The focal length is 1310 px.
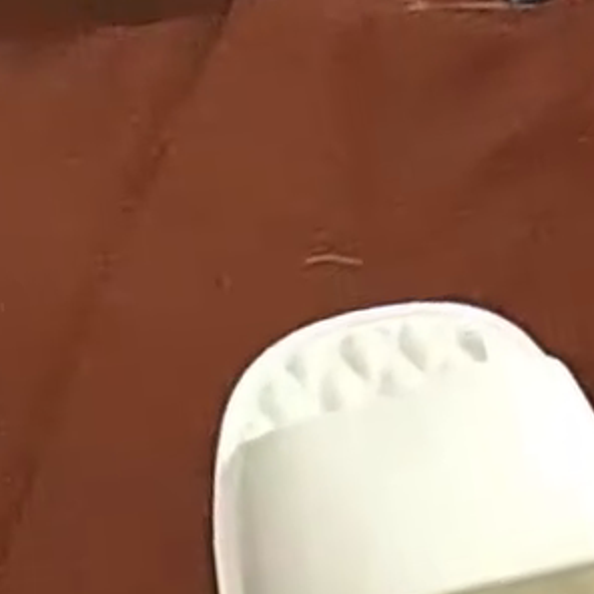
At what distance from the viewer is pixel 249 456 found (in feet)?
1.25

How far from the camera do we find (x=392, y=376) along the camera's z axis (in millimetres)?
407

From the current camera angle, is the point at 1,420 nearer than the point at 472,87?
Yes

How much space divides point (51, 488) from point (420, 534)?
12.3 centimetres

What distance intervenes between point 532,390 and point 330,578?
0.09m

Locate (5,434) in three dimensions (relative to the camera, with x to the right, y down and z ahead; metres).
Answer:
(-0.091, 0.043, 0.415)

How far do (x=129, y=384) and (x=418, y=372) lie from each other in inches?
3.79

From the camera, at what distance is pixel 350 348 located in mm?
414

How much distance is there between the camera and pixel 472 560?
33.5 centimetres

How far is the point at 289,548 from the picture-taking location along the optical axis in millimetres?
347

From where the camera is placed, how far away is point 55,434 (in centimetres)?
41.8

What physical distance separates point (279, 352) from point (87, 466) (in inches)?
2.73

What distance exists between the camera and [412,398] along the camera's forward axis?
39.9 cm

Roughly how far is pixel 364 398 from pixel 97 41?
0.676 feet

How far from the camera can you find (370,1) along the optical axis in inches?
21.48

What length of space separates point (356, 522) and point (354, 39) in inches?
9.65

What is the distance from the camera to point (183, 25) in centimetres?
53.1

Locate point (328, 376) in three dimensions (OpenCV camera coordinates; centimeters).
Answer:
(1.0, 2.4, 40.6)

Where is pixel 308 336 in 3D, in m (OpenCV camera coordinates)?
(0.004, 0.012, 0.417)
